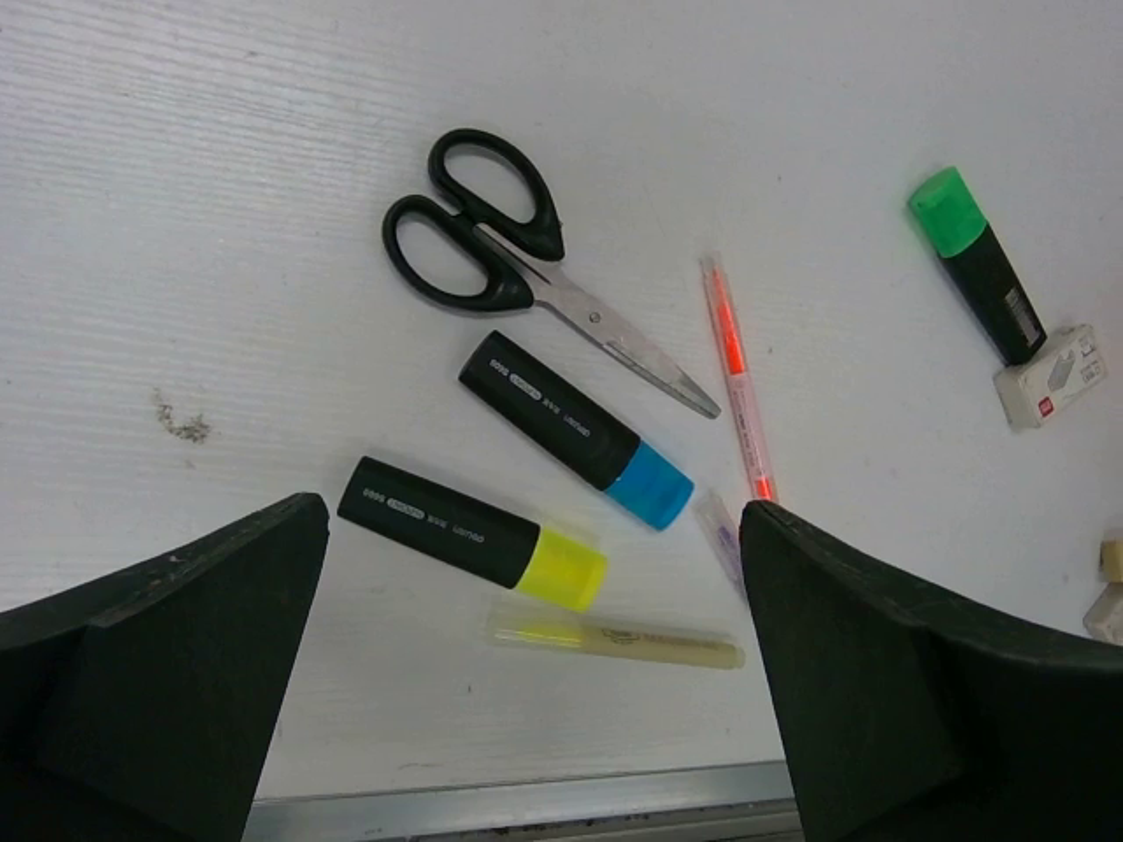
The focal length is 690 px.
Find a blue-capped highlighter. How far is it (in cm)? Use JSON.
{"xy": [576, 432], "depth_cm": 26.4}
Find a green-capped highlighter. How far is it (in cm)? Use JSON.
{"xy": [978, 264], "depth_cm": 31.7}
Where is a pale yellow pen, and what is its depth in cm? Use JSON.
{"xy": [615, 641], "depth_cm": 28.7}
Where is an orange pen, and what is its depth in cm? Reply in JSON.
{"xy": [737, 378], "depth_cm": 29.3}
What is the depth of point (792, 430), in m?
0.31
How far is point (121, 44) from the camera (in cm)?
21.8
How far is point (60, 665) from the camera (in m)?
0.07
